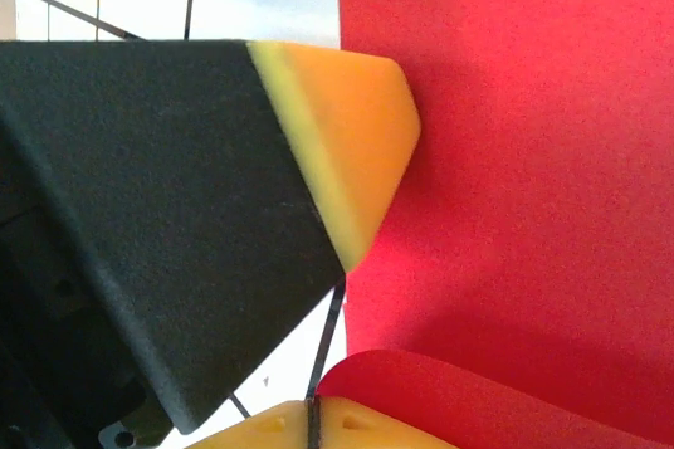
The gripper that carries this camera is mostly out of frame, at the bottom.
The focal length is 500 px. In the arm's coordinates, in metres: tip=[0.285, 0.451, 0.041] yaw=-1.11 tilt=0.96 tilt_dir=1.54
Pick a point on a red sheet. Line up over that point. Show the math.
Red sheet: at (531, 189)
Going straight down, the gripper lands at: (314, 427)
Offset right in the picture ≈ 0.028 m
Offset up in the picture ≈ 0.044 m
Picture right, in the arm's axes = (cos(yaw), sin(yaw)) = (cos(-1.11), sin(-1.11)) = (0.445, -0.896)
Picture up, in the arm's axes = (-sin(yaw), cos(yaw)) = (0.896, 0.445)
Move = offset right × picture right + offset up × picture up = 0.028 × (0.445, -0.896) + 0.044 × (0.896, 0.445) = (0.052, -0.006) m
New position = tip + move = (0.285, 0.451) + (0.052, -0.006) = (0.337, 0.445) m
Distance to move = √(0.052² + (-0.006)²) = 0.052 m
Lined up before the move (within 0.02 m)? 0.052 ≥ 0.02, so no
